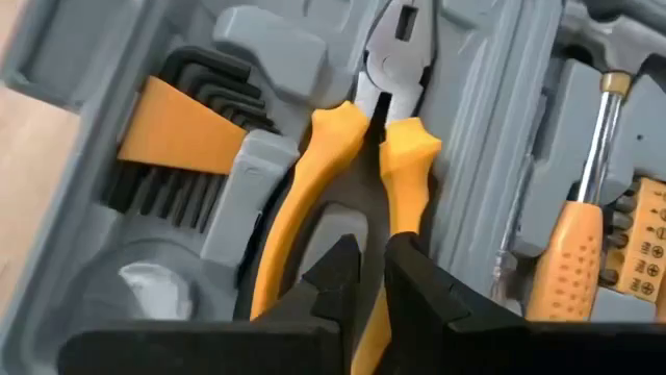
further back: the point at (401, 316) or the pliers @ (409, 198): The pliers @ (409, 198)
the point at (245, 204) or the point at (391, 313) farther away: The point at (245, 204)
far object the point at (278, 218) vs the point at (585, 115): The point at (585, 115)
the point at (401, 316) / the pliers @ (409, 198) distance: 4 centimetres
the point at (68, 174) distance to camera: 10 centimetres
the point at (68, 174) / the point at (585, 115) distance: 18 centimetres
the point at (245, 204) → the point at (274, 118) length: 3 centimetres
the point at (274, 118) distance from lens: 12 centimetres
